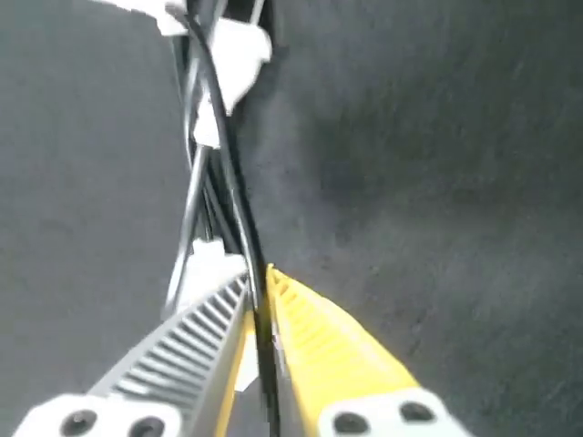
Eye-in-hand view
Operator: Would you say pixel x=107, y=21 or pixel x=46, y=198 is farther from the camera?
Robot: pixel x=46, y=198
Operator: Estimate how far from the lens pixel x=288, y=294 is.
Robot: approx. 11.6 cm
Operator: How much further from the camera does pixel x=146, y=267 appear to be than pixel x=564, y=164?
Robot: approx. 5.8 cm
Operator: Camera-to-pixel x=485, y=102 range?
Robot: approx. 12.4 cm
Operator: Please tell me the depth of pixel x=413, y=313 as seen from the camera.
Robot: approx. 14.9 cm
